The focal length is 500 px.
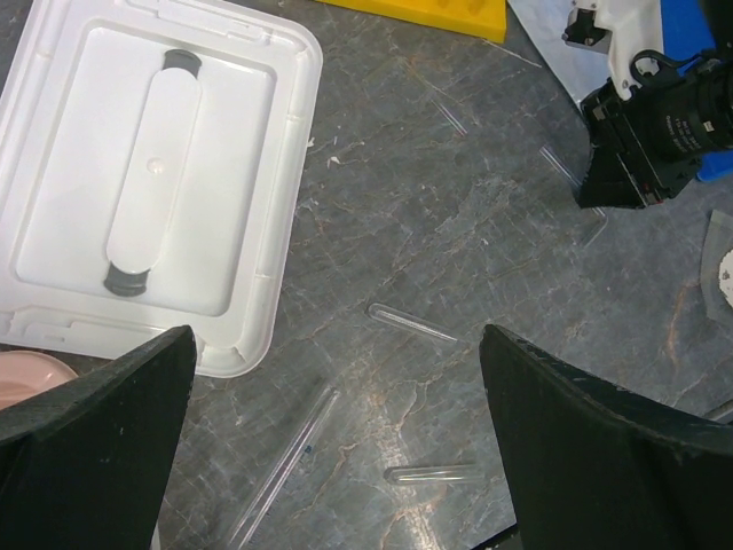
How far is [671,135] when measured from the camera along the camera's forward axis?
1.163 ft

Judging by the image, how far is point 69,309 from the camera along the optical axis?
33.2 cm

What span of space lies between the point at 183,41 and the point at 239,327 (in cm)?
23.3

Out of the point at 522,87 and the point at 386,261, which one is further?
the point at 522,87

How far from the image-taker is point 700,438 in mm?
70

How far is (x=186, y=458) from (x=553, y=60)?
490 mm

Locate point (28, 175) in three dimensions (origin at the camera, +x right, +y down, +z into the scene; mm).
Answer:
(-243, -71, 341)

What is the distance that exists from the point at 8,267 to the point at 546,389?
0.362 meters

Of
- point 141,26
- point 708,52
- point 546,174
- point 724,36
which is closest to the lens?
point 724,36

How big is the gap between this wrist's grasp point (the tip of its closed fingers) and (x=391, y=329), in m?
0.256

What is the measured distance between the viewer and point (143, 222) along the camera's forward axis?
35.9 cm

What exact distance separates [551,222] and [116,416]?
0.438 metres

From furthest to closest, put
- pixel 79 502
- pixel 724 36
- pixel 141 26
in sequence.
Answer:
pixel 141 26 → pixel 724 36 → pixel 79 502

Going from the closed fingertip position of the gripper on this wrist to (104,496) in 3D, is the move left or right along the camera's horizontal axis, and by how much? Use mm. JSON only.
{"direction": "left", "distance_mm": 40}

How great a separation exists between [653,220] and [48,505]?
1.800ft

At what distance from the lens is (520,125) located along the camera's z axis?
1.561 ft

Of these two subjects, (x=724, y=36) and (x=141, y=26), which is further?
(x=141, y=26)

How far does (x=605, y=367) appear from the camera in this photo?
45.3 cm

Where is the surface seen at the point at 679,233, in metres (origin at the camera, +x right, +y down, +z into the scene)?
(0.313, -0.042, 0.507)

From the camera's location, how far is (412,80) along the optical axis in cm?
45.2

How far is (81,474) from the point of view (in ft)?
0.268

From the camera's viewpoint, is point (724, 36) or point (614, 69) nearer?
point (724, 36)

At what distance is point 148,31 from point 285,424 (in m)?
0.324

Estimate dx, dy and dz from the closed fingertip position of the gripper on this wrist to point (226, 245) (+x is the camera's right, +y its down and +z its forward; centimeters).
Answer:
(-9.8, -4.1, 22.4)

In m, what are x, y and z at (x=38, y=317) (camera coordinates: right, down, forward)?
(-0.224, 0.029, 0.325)

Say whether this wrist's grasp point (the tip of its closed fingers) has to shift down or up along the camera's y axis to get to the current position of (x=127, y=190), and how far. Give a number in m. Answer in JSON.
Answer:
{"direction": "up", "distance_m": 0.082}

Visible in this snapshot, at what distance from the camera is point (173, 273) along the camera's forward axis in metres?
0.358
